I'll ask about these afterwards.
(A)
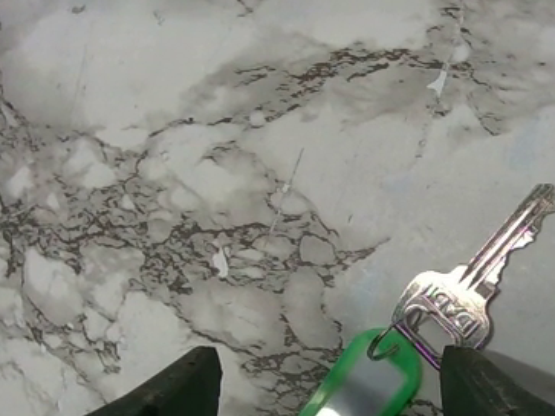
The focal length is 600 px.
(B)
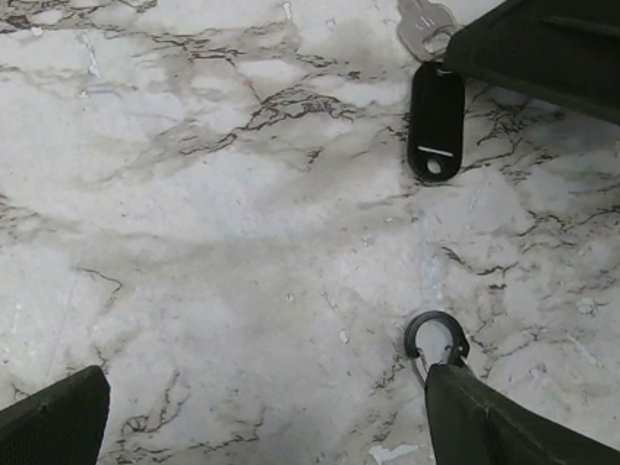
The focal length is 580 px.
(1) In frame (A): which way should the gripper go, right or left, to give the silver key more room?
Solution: left
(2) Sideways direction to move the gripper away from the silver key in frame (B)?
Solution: left
